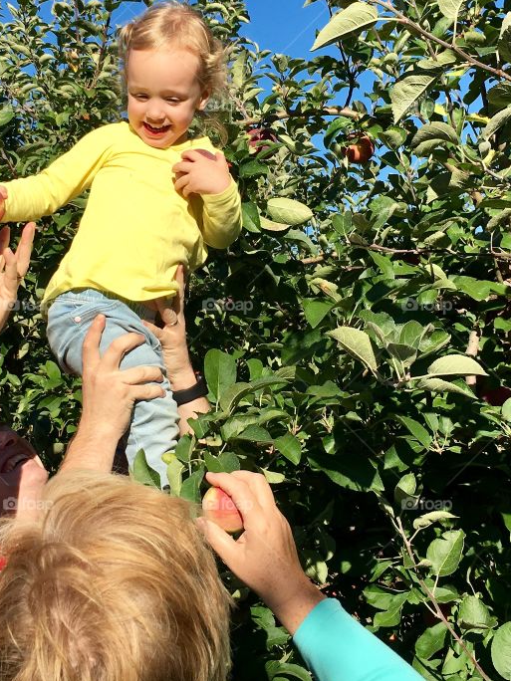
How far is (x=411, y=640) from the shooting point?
1.98 m

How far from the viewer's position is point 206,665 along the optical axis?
89 centimetres

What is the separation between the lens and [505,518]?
1.63 m

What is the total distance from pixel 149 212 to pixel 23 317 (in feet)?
2.38

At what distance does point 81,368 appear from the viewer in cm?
200

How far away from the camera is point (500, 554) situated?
1.72 meters

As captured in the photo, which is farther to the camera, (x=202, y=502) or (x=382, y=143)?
(x=382, y=143)

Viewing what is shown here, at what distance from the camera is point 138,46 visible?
2168mm

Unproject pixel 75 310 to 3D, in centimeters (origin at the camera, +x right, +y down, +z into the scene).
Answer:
(-43, -7, 207)

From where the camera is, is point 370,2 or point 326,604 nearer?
point 326,604

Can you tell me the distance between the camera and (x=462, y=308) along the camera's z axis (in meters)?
2.12

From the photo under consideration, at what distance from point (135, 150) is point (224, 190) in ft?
1.17

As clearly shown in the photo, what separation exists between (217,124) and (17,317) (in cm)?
86

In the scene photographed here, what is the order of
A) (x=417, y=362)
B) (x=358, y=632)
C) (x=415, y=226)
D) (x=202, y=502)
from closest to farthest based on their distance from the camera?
1. (x=358, y=632)
2. (x=202, y=502)
3. (x=417, y=362)
4. (x=415, y=226)

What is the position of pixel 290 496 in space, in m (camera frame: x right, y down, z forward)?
(0.07, 0.30, 1.75)

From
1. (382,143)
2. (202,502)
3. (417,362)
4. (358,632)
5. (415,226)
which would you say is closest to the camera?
(358,632)

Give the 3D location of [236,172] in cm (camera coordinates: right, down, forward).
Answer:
(-5, -44, 227)

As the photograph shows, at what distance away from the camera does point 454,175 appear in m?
1.68

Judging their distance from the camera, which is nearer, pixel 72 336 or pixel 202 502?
pixel 202 502

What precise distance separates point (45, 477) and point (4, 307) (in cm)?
60

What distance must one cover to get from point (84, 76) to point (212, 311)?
95 centimetres

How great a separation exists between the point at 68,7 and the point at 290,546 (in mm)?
2304

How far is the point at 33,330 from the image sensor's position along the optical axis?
8.79 feet
